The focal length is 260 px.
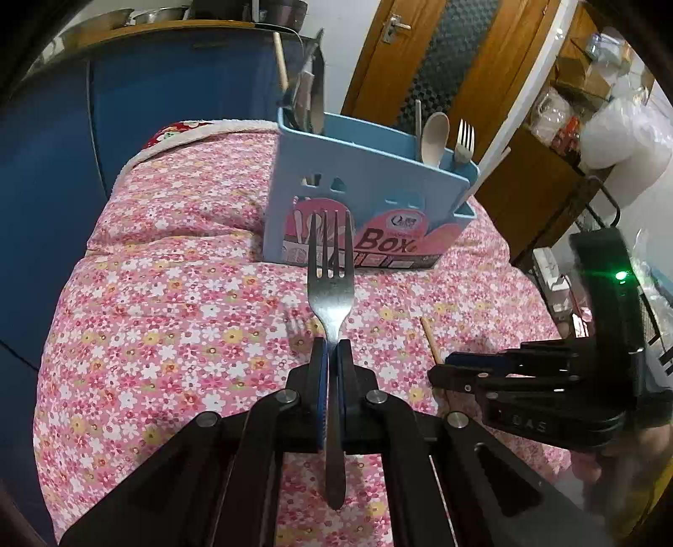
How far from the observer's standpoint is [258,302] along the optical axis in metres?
0.19

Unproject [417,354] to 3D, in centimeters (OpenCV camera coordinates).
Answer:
(6.5, 5.8, 19.4)

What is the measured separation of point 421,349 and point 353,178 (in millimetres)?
141

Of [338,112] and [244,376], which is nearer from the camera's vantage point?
[244,376]

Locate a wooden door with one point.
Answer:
(421, 55)

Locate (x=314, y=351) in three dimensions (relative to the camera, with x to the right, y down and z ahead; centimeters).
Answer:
(-0.9, 3.1, 11.1)

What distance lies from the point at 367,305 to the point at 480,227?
279 millimetres

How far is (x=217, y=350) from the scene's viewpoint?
15.5 cm

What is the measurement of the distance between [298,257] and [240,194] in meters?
0.11

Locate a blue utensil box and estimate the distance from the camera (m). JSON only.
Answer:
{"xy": [366, 185], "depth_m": 0.166}

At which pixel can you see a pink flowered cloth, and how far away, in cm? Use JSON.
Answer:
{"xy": [189, 295], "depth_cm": 17.2}

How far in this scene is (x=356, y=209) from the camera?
0.18m

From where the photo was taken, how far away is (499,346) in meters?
0.22

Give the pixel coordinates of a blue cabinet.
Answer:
(125, 126)

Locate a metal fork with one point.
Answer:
[330,269]

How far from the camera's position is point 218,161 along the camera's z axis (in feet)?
0.94

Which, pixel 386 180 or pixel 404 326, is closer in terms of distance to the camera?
pixel 386 180

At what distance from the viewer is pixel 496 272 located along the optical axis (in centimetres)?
30.0

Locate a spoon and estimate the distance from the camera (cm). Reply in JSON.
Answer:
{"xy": [435, 136], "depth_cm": 19.5}

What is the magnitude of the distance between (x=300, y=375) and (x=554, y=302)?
1.815 feet

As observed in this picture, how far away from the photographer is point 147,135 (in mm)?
402

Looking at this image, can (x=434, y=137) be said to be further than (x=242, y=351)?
Yes

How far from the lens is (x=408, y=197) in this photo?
0.584 feet
